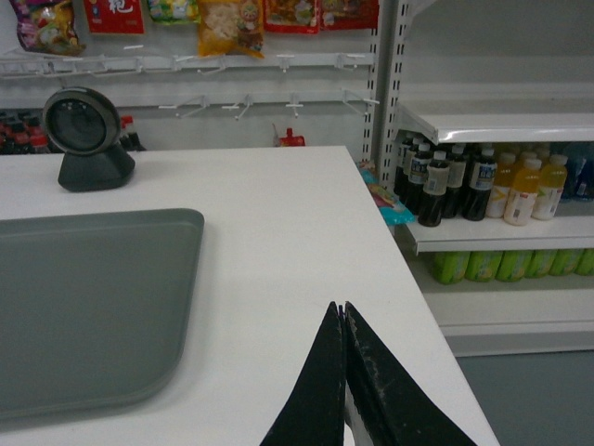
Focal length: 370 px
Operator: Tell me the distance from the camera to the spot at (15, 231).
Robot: about 42.7 cm
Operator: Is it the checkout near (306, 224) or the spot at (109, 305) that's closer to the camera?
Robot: the spot at (109, 305)
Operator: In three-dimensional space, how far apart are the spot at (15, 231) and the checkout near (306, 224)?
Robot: about 34.0 cm
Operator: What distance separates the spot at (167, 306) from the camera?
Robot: about 32.4 cm
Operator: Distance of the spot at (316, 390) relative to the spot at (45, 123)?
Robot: about 58.8 cm
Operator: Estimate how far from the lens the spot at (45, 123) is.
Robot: about 50.3 cm
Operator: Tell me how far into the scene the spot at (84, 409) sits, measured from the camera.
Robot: about 23.6 cm
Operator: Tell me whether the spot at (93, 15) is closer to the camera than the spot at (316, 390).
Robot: no
